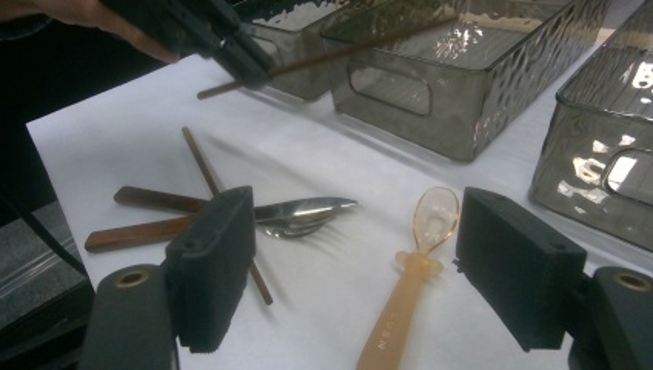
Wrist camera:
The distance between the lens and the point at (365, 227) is 9.1 in.
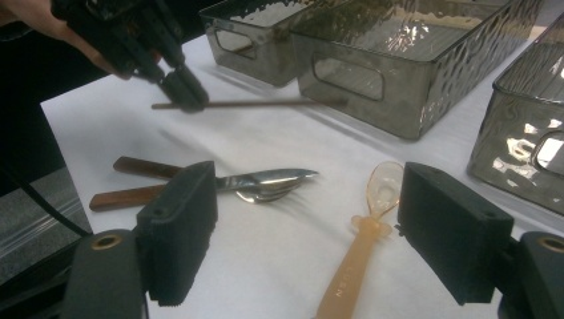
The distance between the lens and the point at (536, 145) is 6.7 in.
